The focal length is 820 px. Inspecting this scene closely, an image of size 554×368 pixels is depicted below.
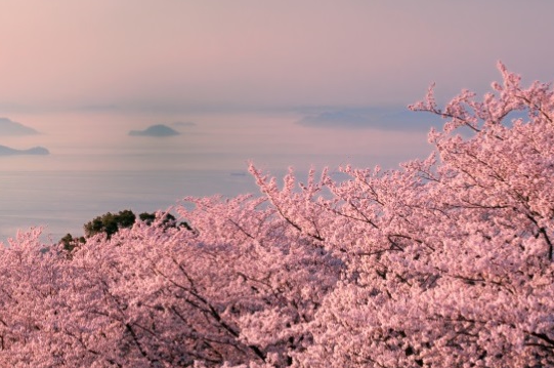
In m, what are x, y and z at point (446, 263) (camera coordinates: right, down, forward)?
(2.30, 1.09, 11.41)

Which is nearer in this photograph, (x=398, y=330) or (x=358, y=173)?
(x=398, y=330)

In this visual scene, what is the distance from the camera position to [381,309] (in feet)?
38.3

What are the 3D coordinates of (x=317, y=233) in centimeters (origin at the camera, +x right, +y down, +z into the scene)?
(82, 99, 1673)

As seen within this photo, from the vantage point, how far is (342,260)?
16811 mm

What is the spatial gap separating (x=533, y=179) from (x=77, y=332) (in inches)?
399

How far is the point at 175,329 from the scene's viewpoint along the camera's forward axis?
18.3 metres

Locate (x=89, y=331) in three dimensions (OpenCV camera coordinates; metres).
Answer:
(-4.10, 3.23, 17.74)

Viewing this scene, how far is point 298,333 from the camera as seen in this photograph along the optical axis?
609 inches

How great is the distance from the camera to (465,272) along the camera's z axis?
11.2 m

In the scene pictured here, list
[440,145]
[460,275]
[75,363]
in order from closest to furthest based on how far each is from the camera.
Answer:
[460,275] < [440,145] < [75,363]

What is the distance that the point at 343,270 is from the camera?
646 inches

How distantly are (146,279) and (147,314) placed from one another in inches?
54.5

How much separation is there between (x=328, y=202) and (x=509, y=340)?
22.5 feet

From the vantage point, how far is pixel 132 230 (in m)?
19.7

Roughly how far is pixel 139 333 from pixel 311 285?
4.92 meters

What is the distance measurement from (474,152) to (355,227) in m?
2.60

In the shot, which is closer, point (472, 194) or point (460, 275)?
point (460, 275)

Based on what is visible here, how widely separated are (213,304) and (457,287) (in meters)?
7.25

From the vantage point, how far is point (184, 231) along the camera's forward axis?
17.9 meters

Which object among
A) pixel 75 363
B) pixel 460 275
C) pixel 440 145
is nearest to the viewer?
pixel 460 275

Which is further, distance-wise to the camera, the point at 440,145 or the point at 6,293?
the point at 6,293

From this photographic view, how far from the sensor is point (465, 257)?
11.1 metres
